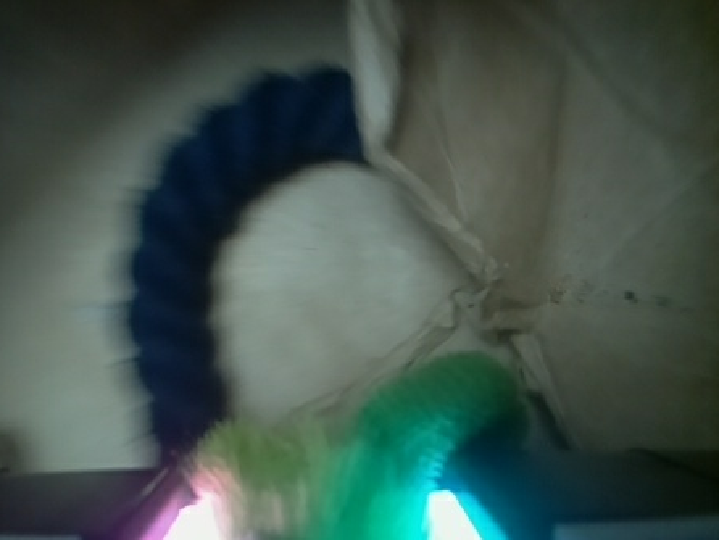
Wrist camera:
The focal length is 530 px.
camera depth of pixel (223, 191) - 4.2 inches
pixel (332, 329) depth estimate - 4.3 inches
depth of pixel (284, 247) - 4.4 inches
camera-to-pixel (162, 239) distance - 4.1 inches
pixel (220, 426) z distance from camera - 4.1 inches
